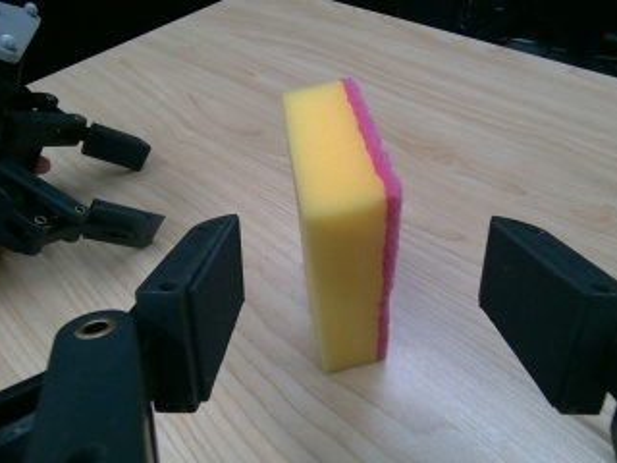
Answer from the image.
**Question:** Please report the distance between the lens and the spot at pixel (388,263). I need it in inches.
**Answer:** The depth is 5.4 in.

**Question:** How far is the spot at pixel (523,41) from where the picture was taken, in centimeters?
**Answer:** Looks like 163.7 cm.

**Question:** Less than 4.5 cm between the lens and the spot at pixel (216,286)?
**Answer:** no

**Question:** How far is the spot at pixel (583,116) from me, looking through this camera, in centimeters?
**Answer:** Approximately 30.8 cm.

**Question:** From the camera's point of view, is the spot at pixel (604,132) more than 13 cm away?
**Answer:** yes

